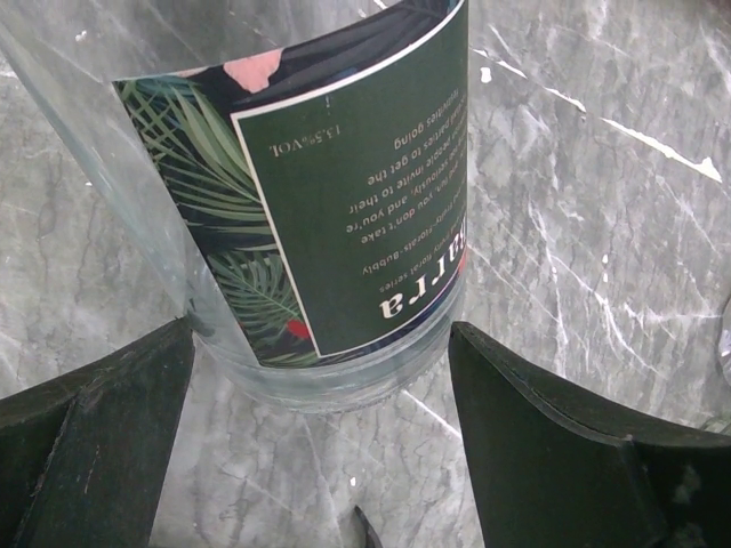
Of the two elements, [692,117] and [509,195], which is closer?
[509,195]

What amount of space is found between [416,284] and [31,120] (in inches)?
5.91

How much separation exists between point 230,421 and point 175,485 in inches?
1.35

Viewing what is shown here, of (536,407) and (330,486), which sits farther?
(330,486)

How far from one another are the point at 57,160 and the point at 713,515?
0.200 meters

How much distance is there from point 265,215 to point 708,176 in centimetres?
31.2

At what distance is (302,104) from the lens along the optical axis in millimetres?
74

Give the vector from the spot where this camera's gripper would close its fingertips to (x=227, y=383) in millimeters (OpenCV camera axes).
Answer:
(-44, 28, 57)

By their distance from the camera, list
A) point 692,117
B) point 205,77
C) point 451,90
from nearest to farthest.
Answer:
point 205,77
point 451,90
point 692,117

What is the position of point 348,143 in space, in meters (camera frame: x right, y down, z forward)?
(-0.003, -0.022, 0.082)

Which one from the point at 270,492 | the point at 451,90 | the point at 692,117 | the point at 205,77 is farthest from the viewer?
the point at 692,117

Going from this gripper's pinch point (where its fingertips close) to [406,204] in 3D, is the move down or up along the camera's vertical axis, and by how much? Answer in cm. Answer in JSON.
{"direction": "up", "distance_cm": 3.2}

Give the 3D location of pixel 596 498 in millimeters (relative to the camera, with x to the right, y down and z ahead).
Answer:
(29, 29, 65)

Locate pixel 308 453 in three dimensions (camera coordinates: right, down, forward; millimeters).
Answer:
(-26, 82, 225)

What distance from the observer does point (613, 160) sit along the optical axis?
27.3 centimetres

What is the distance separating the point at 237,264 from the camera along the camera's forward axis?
9.7 cm

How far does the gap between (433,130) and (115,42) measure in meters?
0.144

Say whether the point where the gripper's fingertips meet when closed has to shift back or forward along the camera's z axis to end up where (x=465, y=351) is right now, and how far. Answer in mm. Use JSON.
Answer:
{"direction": "back", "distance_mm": 20}

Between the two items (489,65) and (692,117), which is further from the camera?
(692,117)

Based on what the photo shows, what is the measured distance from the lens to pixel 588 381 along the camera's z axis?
28.7cm

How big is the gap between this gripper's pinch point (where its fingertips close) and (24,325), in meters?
0.113

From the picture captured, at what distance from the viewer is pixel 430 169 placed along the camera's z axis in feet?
0.317

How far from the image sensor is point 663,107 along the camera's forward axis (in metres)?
0.282

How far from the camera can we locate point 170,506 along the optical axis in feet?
0.665

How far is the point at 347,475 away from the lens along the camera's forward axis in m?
0.234

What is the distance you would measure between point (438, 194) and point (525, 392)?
0.042 metres

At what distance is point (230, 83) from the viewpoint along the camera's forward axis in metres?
0.069
